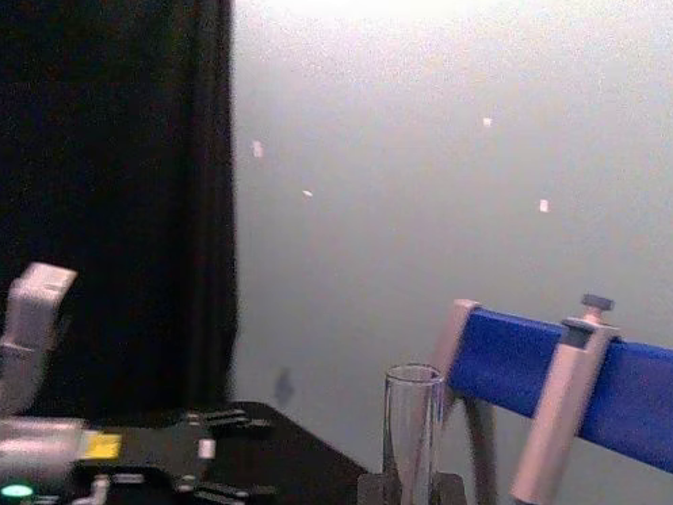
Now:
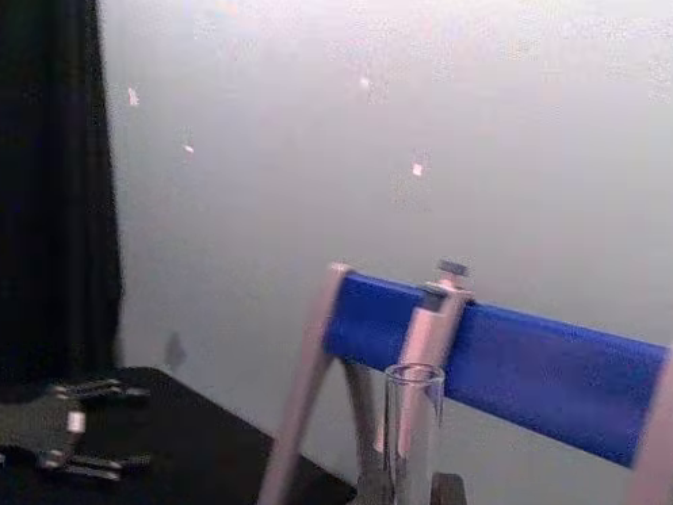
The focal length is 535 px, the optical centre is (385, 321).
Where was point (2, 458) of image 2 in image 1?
[142, 479]
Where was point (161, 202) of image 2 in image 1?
[279, 243]
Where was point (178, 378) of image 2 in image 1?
[285, 413]
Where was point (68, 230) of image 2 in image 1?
[194, 270]
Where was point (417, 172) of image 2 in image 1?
[544, 208]
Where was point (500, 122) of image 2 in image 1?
[634, 155]
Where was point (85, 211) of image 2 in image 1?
[210, 253]
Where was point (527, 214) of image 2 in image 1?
[666, 248]
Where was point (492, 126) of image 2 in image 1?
[624, 159]
